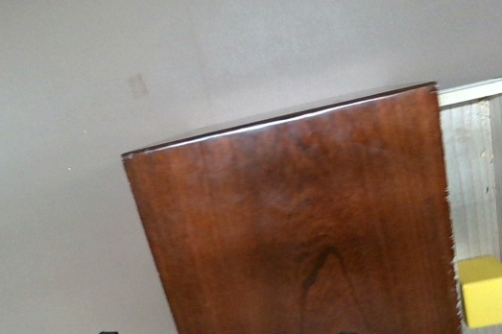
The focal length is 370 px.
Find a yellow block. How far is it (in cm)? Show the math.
Position in the image: (490, 285)
Edge pixels: (484, 256), (495, 323)
Size in pixels = √((495 - 484)² + (323 - 256)²) = 68 px
Real size ≈ 6.6 cm
Depth = focal length × real size / size in pixels = 370 × 6.6 / 68 = 35.9 cm
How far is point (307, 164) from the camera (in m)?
0.296
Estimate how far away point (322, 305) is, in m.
0.328
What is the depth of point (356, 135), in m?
0.285
